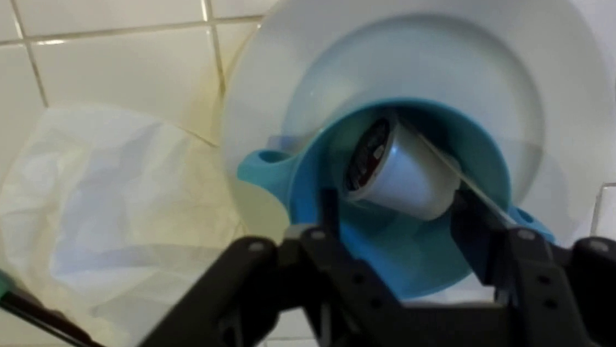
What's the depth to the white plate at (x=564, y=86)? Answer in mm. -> Looks like 201 mm.
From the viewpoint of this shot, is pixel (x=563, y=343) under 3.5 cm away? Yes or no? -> no
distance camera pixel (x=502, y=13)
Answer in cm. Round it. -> It's 19 cm away.
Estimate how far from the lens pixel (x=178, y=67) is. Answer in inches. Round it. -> Looks like 9 in.
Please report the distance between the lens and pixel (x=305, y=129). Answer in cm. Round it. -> I'd estimate 23 cm.
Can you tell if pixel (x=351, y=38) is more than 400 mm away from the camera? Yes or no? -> no
